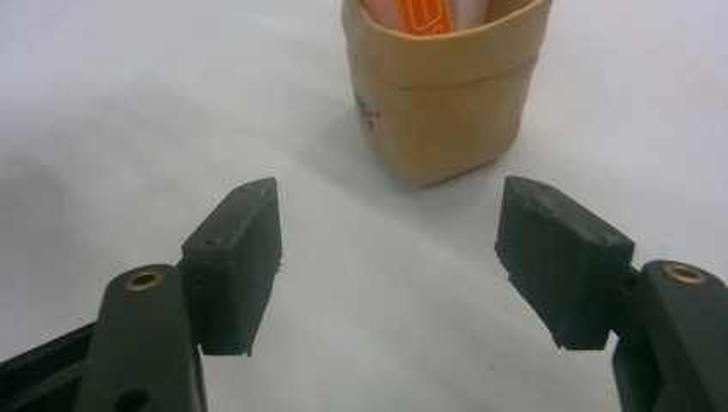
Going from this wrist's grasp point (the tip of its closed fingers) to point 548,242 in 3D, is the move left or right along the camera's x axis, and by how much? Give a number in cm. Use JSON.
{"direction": "right", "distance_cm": 3.1}

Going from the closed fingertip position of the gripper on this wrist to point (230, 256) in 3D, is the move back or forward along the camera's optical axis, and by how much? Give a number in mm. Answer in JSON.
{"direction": "back", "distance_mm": 43}

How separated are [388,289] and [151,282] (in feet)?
0.315

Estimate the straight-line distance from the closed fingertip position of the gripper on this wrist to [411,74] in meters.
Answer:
0.048

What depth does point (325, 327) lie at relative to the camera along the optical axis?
0.469ft

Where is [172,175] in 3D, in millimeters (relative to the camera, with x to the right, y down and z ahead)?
(-101, -16, 197)

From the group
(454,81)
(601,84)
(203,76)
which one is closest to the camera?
(454,81)

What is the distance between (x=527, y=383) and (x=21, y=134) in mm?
311

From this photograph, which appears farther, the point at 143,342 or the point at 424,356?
the point at 424,356

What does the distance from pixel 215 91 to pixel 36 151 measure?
112 mm

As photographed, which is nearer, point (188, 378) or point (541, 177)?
point (188, 378)

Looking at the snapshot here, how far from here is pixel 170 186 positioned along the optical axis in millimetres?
193

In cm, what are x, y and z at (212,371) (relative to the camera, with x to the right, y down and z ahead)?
(-5.7, 6.2, 13.9)

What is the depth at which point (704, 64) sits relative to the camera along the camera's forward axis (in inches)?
7.33

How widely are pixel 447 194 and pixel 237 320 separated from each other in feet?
0.382

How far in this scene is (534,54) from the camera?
123mm

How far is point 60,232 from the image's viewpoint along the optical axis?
18.8 centimetres

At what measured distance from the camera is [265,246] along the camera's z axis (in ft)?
0.287

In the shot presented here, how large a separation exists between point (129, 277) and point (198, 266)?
12 mm

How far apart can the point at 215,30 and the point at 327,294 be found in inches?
8.72

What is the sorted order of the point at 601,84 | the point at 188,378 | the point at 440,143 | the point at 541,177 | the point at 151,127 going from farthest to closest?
the point at 151,127, the point at 601,84, the point at 541,177, the point at 440,143, the point at 188,378

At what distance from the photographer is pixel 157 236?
0.177m

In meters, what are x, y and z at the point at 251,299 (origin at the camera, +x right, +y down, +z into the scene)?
(-0.024, 0.020, 0.078)

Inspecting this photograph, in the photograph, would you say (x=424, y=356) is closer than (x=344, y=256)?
Yes

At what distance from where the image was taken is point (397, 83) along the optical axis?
122mm

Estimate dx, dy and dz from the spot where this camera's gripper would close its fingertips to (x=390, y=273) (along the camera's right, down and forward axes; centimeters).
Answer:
(0.2, 2.1, 3.8)

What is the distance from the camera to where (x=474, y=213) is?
16.0 centimetres
